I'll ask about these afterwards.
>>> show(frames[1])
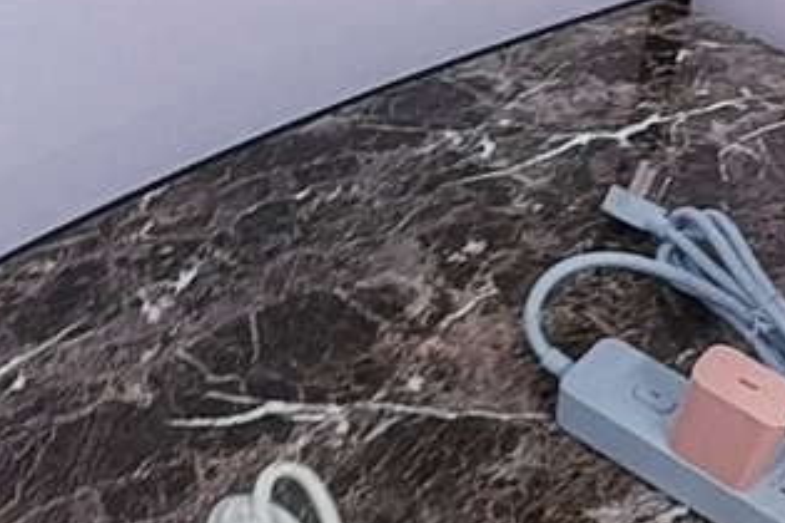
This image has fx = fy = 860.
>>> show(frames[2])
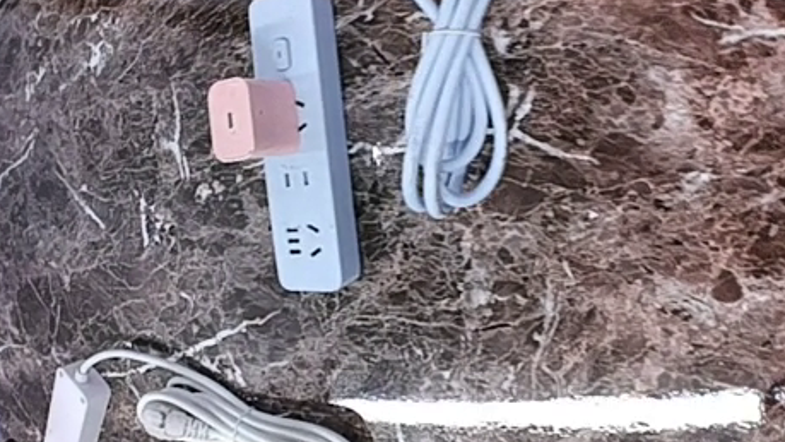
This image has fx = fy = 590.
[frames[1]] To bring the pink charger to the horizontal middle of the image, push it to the left.
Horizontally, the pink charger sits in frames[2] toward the left.
